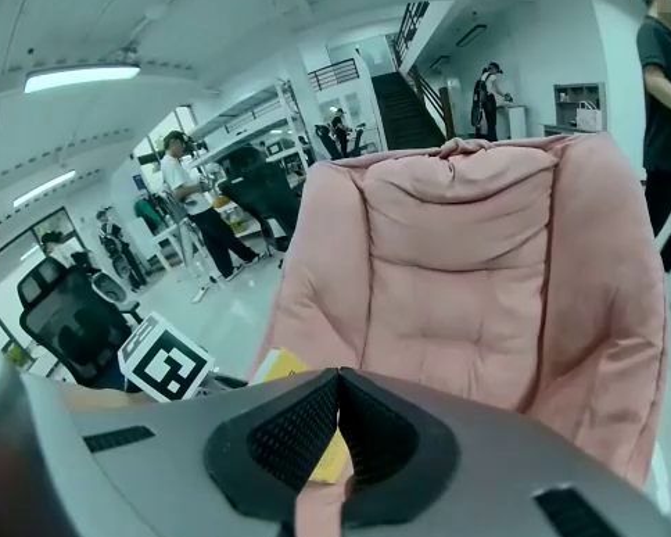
- Relative to point (x=311, y=176), how far back does point (x=250, y=335) sit in cm? Number only.
= 93.9
- Can you tell if the point at (x=283, y=367) is more than 10 cm away from the camera?
= Yes
- What depth would a depth sensor at the camera report for point (x=527, y=269) in cm? Number only.
= 28.4
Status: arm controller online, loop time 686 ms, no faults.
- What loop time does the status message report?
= 686 ms
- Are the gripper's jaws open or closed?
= The gripper looks closed, with its two jaws meeting at the tips.
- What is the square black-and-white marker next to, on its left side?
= A black office chair
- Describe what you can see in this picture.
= A gripper points toward a padded pink chair in a bright white room, with several people, black office chairs and a dark staircase in the background.
